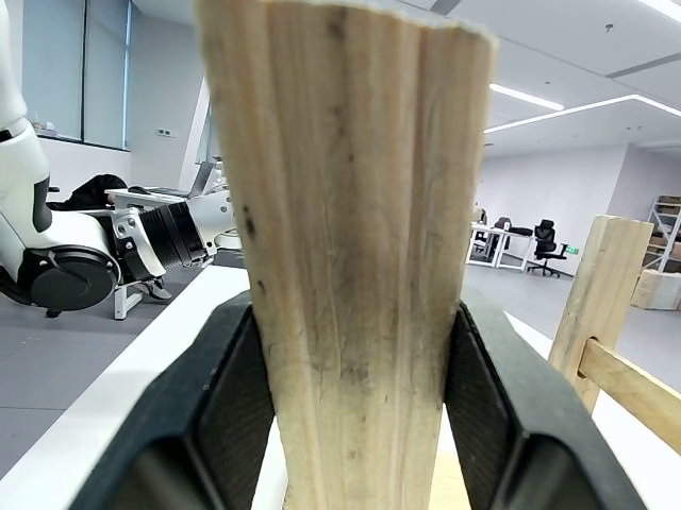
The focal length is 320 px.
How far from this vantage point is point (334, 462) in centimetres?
8.5

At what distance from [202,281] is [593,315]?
610 millimetres

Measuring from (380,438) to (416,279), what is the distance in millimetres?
44

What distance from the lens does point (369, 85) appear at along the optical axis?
5.5 centimetres

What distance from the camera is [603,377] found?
8.56 inches

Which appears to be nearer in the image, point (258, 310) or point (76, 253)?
point (258, 310)

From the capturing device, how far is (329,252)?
0.06 m

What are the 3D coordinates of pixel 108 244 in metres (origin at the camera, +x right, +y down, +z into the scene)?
(-0.219, -0.022, 0.287)

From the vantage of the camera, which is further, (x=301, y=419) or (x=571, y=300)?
(x=571, y=300)

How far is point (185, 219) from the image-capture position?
0.31 metres

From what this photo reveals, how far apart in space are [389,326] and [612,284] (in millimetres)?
226

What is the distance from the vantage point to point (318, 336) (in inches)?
2.75

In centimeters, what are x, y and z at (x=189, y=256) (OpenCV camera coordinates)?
(-16.1, -1.3, 31.4)

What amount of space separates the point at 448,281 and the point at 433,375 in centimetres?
2.4

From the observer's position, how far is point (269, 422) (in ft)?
0.26

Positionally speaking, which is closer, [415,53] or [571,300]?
[415,53]

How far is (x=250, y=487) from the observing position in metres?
0.07

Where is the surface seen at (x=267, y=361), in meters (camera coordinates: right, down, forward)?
(-0.020, 0.021, 0.073)

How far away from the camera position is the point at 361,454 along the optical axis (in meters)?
0.08

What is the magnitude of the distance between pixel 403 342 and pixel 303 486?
0.05m

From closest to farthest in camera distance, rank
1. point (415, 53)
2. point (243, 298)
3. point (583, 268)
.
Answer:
point (415, 53) < point (243, 298) < point (583, 268)

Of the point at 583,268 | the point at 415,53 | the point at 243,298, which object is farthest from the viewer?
the point at 583,268
